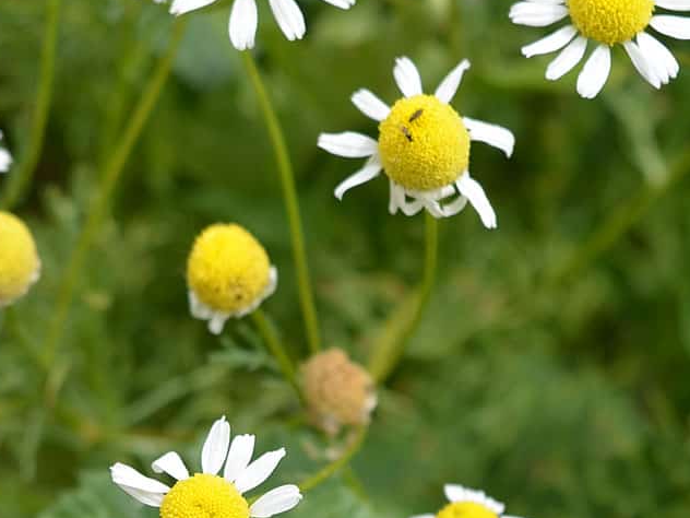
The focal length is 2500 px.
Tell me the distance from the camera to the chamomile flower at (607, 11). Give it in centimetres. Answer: 24.2
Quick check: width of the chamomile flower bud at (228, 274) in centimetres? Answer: 0.9
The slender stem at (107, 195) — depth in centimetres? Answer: 27.1
